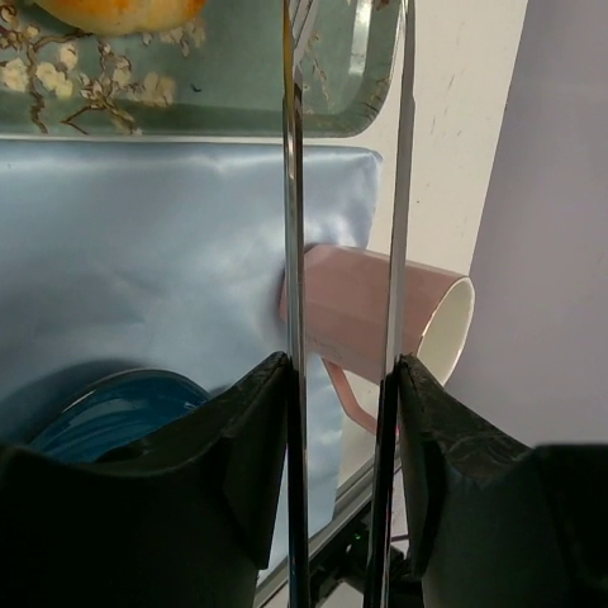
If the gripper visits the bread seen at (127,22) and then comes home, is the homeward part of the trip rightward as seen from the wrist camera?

Yes

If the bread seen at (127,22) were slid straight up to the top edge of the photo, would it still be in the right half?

No

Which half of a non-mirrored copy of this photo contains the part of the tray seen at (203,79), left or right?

Left

